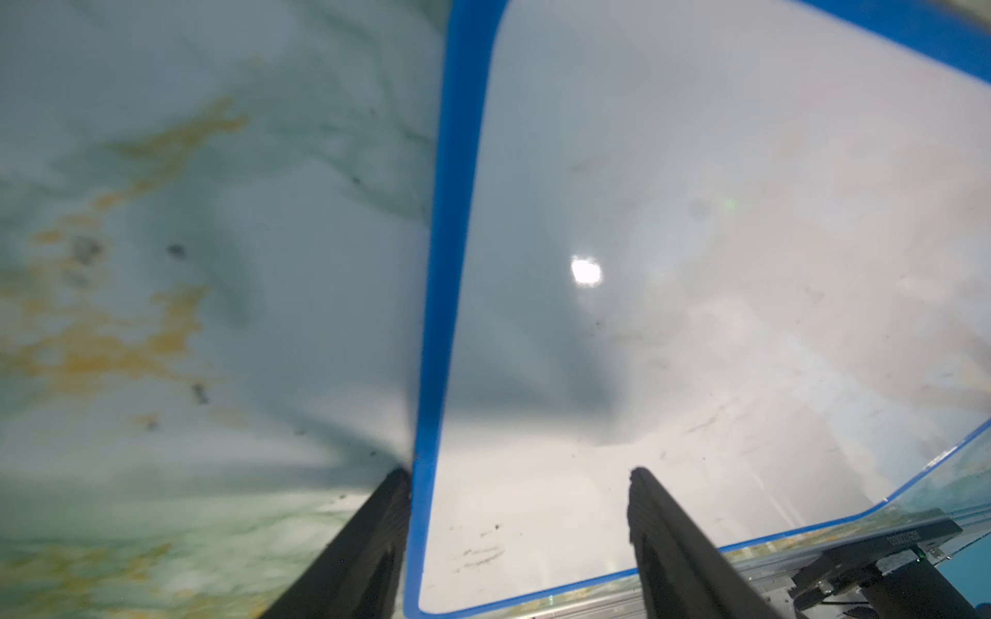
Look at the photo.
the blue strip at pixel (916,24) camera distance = 5.8 cm
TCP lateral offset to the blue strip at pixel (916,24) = right by 6.8 cm
